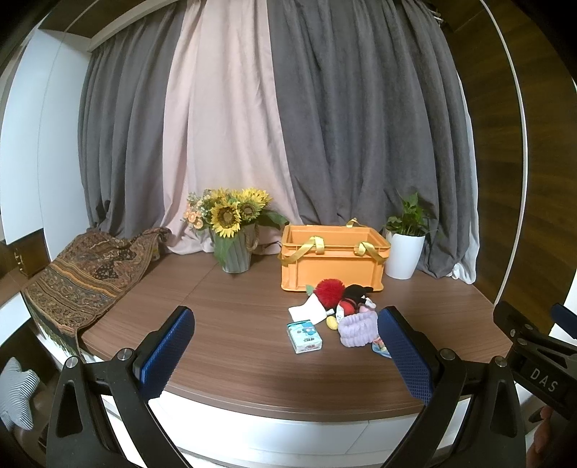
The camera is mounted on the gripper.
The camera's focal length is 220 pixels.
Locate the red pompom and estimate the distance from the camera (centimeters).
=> [328, 292], 49.5 centimeters
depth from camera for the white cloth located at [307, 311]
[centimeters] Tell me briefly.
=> Its depth is about 49.8 centimeters.
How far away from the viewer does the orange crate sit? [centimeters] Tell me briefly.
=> Approximately 56.1 centimeters.
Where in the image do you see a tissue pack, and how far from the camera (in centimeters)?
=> [304, 337], 39.3 centimeters
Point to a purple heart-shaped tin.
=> I'd need a view that shows the purple heart-shaped tin, and this one doesn't.
